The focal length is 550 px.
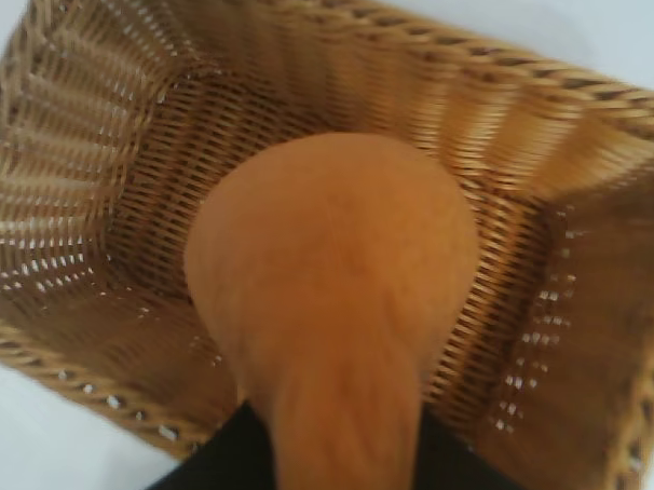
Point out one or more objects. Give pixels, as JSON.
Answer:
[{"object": "orange", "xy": [337, 301]}]

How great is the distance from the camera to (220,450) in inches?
3.02

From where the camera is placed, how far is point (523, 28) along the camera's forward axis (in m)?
0.226

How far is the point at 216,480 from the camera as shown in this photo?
68mm

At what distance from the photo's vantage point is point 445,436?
0.083 m

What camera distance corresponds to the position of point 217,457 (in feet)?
0.245

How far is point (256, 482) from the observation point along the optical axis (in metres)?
0.068

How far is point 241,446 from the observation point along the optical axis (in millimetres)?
78

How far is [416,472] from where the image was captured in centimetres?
7.2

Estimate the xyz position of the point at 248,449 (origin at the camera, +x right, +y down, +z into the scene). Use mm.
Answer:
(-11, 28, 77)
